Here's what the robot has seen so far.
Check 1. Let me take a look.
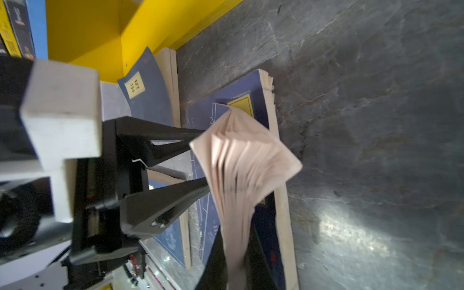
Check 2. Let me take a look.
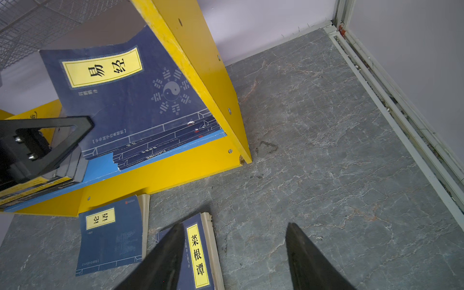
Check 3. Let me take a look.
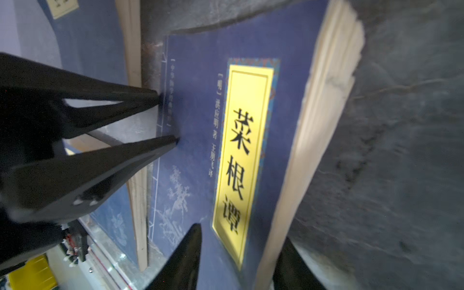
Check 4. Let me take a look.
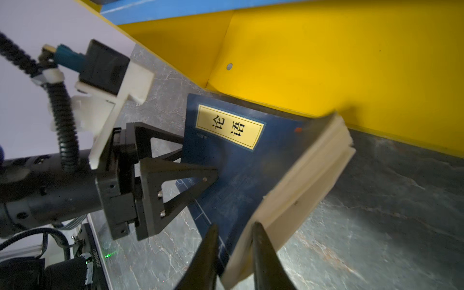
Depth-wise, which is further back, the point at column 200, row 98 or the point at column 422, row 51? the point at column 200, row 98
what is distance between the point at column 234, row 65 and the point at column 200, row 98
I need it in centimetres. 6.2 cm
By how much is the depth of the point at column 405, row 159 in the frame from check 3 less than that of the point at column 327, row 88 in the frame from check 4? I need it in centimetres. 8.6 cm
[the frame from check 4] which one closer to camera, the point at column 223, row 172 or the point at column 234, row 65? the point at column 223, row 172
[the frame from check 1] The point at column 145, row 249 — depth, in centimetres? 39.0 cm
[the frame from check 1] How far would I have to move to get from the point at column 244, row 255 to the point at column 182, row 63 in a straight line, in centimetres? 24.1 cm
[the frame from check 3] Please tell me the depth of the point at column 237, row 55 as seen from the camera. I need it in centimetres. 8.1 cm
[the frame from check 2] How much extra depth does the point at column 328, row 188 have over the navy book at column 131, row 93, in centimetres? 7.3 cm
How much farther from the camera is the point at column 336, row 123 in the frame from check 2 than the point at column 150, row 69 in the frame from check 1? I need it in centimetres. 9.1 cm
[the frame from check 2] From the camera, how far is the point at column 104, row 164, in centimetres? 29.4 cm
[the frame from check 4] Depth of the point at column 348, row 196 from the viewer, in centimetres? 14.0 cm
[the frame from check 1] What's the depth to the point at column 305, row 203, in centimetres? 13.3 cm
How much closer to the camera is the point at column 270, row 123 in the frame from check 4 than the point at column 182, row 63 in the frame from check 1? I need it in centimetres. 7.1 cm
